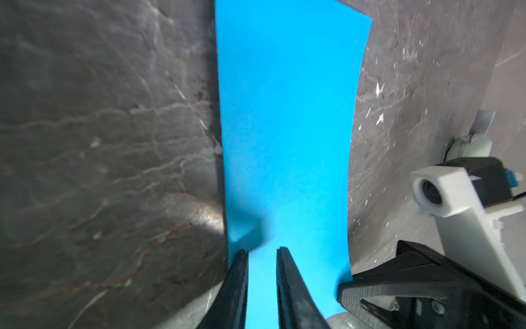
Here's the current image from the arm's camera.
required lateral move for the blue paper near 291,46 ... right
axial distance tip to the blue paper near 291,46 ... 3.3 centimeters
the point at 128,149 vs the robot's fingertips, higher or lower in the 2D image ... higher
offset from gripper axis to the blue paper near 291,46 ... right by 1.4 centimeters, up by 9.2 centimeters
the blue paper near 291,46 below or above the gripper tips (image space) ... above
